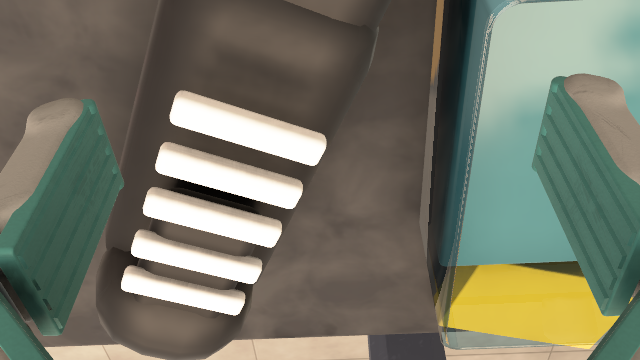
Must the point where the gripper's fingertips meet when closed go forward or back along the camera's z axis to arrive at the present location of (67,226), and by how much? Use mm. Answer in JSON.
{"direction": "back", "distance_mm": 22}

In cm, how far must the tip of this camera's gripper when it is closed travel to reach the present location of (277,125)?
9.4

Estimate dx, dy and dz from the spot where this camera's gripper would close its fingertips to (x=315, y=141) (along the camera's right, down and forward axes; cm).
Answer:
(-0.2, -0.4, 9.5)

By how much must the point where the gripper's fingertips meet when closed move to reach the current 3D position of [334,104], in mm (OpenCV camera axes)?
(5, -21, 121)

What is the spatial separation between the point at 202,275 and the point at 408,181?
0.538ft

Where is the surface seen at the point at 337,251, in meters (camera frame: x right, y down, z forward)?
(0.013, 0.053, 0.444)

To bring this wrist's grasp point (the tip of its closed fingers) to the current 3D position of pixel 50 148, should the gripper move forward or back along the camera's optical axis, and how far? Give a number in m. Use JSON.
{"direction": "back", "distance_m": 0.021}

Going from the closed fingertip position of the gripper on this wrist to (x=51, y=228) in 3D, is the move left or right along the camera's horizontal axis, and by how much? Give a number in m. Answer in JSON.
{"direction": "left", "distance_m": 0.049}

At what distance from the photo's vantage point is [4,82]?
345 mm

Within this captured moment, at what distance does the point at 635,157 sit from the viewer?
10.4cm

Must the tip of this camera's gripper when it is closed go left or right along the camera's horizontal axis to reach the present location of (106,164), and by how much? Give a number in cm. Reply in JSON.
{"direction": "left", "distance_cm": 4.8}

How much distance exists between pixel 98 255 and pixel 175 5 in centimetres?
26.7

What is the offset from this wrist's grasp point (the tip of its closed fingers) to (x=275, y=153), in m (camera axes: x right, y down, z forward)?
(-0.018, 0.001, 0.098)

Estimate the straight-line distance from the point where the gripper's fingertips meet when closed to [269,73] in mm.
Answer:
111

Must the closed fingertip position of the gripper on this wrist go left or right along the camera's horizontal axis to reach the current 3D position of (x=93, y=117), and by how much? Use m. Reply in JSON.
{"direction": "left", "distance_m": 0.049}

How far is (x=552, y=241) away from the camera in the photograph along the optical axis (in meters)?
0.373

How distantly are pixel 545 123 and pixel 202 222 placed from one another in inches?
6.51

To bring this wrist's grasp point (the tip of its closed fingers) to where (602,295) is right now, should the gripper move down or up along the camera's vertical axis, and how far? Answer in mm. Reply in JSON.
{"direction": "down", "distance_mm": 32}

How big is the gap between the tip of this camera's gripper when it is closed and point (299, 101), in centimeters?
11.6

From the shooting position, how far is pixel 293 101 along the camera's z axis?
250 mm
